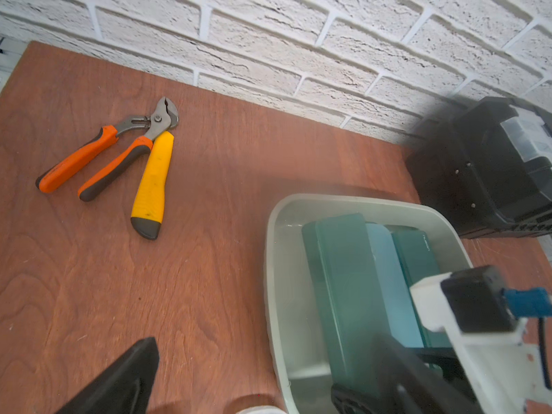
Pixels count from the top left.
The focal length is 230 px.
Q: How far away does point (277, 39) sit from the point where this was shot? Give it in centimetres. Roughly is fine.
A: 37 centimetres
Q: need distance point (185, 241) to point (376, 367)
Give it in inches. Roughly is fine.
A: 10 inches
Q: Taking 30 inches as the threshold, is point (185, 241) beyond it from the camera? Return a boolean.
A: false
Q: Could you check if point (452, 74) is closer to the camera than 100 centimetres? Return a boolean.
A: true
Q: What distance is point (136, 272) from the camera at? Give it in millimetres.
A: 263 millimetres
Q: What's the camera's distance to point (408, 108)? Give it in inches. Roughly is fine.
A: 20 inches
